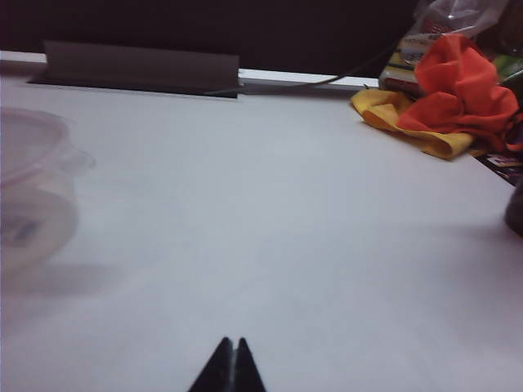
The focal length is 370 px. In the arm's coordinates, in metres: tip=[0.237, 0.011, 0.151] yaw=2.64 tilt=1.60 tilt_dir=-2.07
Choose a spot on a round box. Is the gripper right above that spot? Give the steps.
Round box: at (33, 192)
Where the gripper would land: below the picture
Error right in the picture ≈ -0.235 m
Error up in the picture ≈ 0.266 m
Picture right, in the arm's axes = (cos(yaw), sin(yaw)) = (cos(2.64), sin(2.64)) = (-0.877, 0.481)
Picture up, in the arm's axes = (-sin(yaw), cos(yaw)) = (-0.481, -0.877)
Move = error right × picture right + error up × picture up = -0.235 × (-0.877, 0.481) + 0.266 × (-0.481, -0.877) = (0.078, -0.346) m
New position = tip + move = (0.237, 0.011) + (0.078, -0.346) = (0.315, -0.335) m
Length of the move = √(0.078² + (-0.346)²) = 0.355 m
Lined up (within 0.02 m)? 0.355 ≥ 0.02, so no
